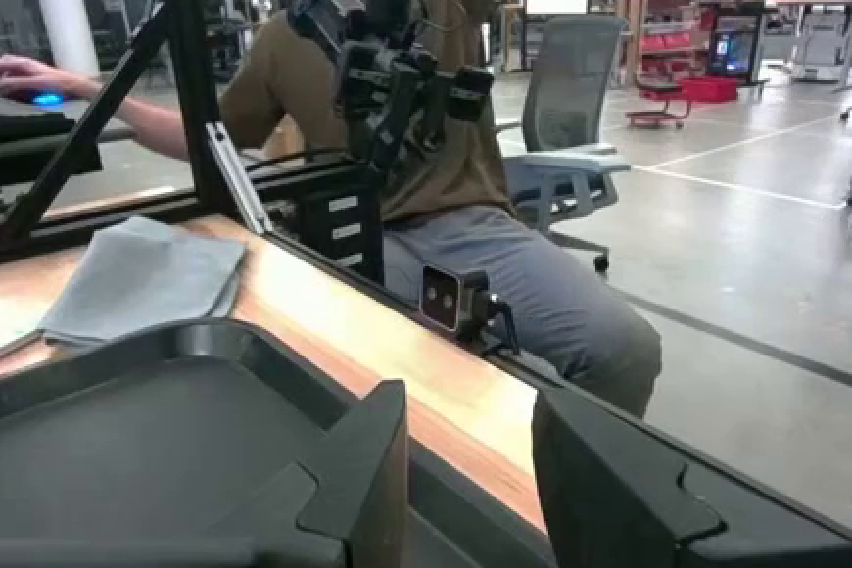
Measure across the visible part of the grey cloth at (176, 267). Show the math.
Actual size ≈ 15.8 cm
Edge pixels: (62, 292), (242, 253)
Apparent size = sqrt((242 - 62)^2 + (292 - 253)^2) = 184 px
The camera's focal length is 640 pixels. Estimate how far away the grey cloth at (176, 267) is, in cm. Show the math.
Distance from the camera = focal length * actual size / apparent size = 640 * 15.8 / 184 = 55.0 cm
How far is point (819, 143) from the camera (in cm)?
399.0
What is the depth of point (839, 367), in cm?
175.8
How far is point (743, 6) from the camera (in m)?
4.519
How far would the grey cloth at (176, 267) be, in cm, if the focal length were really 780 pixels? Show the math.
Distance from the camera = focal length * actual size / apparent size = 780 * 15.8 / 184 = 67.0 cm
